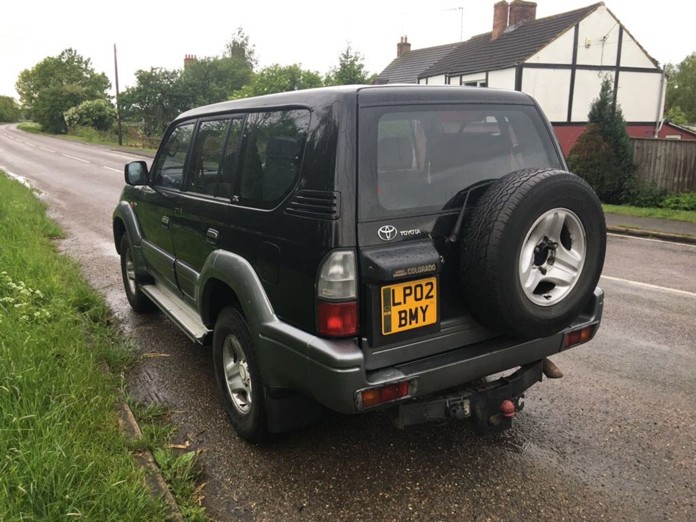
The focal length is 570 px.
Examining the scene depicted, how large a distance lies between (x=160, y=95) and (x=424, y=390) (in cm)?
4883

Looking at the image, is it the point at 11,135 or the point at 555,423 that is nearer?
the point at 555,423

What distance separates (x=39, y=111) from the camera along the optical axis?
2680 inches

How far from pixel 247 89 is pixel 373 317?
104 feet

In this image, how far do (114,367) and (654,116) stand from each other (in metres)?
29.3

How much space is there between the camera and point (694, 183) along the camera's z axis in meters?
14.1

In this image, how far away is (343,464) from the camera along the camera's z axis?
10.3 ft

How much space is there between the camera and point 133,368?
443 cm

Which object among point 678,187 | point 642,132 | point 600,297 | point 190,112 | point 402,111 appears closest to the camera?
point 402,111

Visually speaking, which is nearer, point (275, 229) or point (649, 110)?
point (275, 229)

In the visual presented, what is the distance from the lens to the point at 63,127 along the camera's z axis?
6500 centimetres

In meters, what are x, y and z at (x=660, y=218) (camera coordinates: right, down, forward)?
(6.76, -0.91, 12.27)

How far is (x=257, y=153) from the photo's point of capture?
125 inches

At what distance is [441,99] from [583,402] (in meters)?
2.28

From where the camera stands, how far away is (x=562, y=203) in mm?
2705

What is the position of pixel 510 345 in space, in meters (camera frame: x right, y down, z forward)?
(0.84, 0.44, 2.93)

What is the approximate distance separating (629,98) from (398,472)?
92.4 feet

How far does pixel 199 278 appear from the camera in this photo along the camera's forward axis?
3529mm

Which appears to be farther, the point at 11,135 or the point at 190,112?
the point at 11,135

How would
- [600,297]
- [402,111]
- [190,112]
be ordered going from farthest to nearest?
[190,112] → [600,297] → [402,111]

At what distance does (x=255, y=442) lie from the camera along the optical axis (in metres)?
3.26

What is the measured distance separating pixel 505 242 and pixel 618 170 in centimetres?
1384

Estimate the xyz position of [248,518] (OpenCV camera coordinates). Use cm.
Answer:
(-48, 123, 271)
